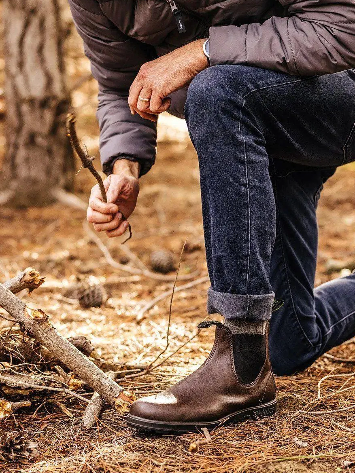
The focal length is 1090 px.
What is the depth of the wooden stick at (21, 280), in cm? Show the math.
Edges: (11, 292), (39, 272)
Actual span ≈ 10.1 cm
Span in the image = sqrt((39 - 11)^2 + (292 - 272)^2) = 34 px
Depth = focal length * actual span / span in the image = 1090 * 10.1 / 34 = 323.8 cm
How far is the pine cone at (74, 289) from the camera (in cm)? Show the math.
Edges: (63, 295), (90, 286)
Actual span ≈ 13.9 cm
Span in the image = sqrt((90 - 63)^2 + (295 - 286)^2) = 28 px
Depth = focal length * actual span / span in the image = 1090 * 13.9 / 28 = 541.1 cm
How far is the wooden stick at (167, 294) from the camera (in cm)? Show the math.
Edges: (135, 320), (207, 276)
Actual span ≈ 41.3 cm
Span in the image = sqrt((207 - 135)^2 + (320 - 276)^2) = 84 px
Depth = focal length * actual span / span in the image = 1090 * 41.3 / 84 = 535.9 cm
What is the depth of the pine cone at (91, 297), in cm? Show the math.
Edges: (79, 297), (107, 297)
Actual span ≈ 13.6 cm
Span in the image = 107 - 79 = 28 px
Depth = focal length * actual span / span in the image = 1090 * 13.6 / 28 = 529.4 cm
